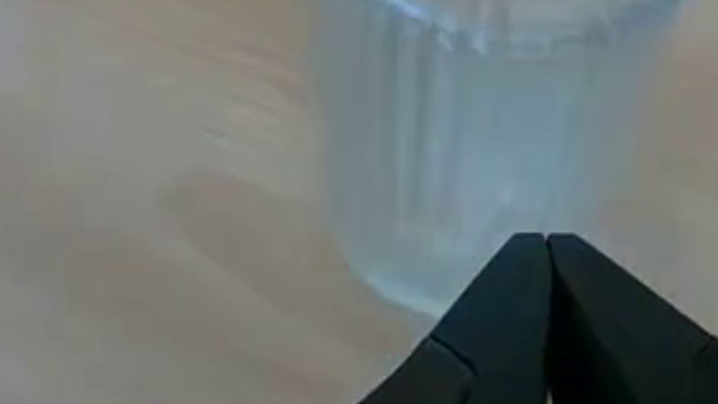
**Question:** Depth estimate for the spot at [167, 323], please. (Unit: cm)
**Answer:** 19 centimeters

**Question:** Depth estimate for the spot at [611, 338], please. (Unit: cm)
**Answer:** 7 centimeters

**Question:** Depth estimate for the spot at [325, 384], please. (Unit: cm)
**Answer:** 19 centimeters

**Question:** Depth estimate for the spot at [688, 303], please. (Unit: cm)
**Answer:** 21 centimeters

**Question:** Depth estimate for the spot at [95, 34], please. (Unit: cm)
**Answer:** 20 centimeters

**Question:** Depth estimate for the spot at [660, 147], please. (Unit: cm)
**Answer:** 22 centimeters

